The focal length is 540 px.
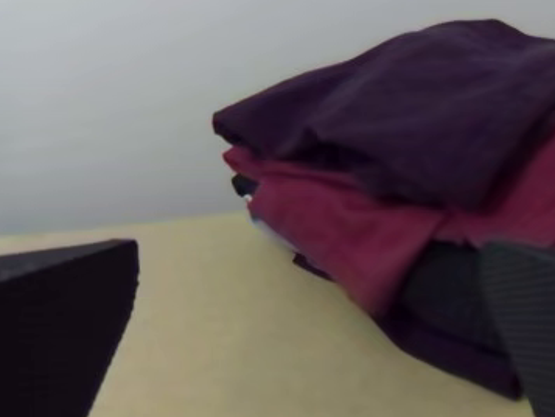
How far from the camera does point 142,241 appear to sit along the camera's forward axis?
54.5 cm

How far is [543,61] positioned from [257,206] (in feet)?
0.72

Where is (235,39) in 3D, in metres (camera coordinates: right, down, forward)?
(-0.049, -0.191, 0.586)

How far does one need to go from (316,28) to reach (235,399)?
42.6 cm

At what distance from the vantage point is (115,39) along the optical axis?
591 millimetres

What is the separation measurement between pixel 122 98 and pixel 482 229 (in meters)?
0.48

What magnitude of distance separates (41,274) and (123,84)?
1.901ft

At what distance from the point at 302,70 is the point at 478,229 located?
0.39 metres

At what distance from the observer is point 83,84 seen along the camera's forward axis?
24.05 inches

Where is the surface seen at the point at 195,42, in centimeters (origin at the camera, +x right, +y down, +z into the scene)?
(-9.7, -18.8, 58.9)

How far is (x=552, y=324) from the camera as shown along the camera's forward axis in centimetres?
7.7

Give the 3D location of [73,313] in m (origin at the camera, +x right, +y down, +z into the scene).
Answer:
(-0.032, 0.018, 0.080)

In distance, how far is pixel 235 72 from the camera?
600 mm

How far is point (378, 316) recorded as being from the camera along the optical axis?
12.00 inches

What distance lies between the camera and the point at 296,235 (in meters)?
0.36

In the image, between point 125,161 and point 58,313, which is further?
point 125,161

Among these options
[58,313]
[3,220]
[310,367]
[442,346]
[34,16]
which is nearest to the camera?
[58,313]

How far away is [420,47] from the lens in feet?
1.10

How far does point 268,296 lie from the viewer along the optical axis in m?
0.40

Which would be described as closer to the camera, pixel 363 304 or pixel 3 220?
pixel 363 304

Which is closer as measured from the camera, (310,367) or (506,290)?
(506,290)

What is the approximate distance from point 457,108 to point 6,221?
633 millimetres

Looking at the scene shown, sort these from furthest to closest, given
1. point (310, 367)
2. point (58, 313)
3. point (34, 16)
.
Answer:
1. point (34, 16)
2. point (310, 367)
3. point (58, 313)
